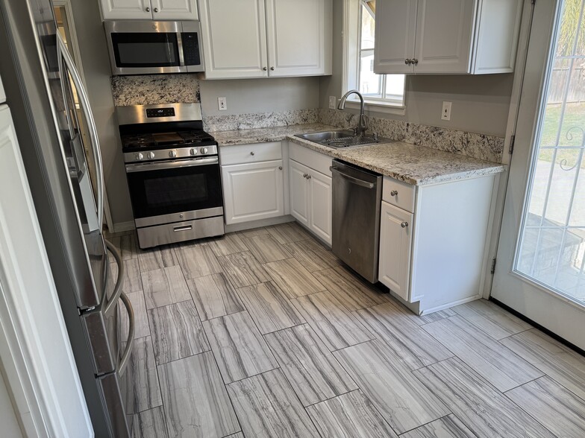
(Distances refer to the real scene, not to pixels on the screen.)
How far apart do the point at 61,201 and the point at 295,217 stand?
2799 mm

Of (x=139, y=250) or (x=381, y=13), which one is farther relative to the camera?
(x=139, y=250)

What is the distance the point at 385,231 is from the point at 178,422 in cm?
150

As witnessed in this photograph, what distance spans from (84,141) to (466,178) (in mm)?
3940

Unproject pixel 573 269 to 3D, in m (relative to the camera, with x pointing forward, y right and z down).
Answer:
(2.10, 1.42, 0.25)

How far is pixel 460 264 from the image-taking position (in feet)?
8.21

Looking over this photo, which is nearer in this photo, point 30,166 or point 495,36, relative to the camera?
point 30,166

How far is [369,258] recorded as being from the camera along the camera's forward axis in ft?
8.79

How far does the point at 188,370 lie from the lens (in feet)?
6.93

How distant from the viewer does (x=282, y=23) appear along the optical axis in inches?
141

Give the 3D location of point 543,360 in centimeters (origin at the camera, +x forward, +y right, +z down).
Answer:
(209, 126, 71)

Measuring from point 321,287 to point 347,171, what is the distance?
81cm

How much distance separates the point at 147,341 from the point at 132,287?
0.70m

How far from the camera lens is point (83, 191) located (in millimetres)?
1430

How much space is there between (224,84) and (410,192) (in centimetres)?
235

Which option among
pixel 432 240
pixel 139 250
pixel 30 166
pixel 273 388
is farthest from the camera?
pixel 139 250

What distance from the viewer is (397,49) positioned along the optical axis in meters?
2.61

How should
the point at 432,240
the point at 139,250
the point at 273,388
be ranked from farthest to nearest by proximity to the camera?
the point at 139,250, the point at 432,240, the point at 273,388

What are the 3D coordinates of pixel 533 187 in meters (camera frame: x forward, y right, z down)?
(2.23, 1.29, -0.17)

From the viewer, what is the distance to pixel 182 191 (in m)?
3.44

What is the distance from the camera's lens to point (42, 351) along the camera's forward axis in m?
1.04

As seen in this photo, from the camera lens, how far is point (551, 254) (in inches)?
86.9

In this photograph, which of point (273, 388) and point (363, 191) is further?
point (363, 191)
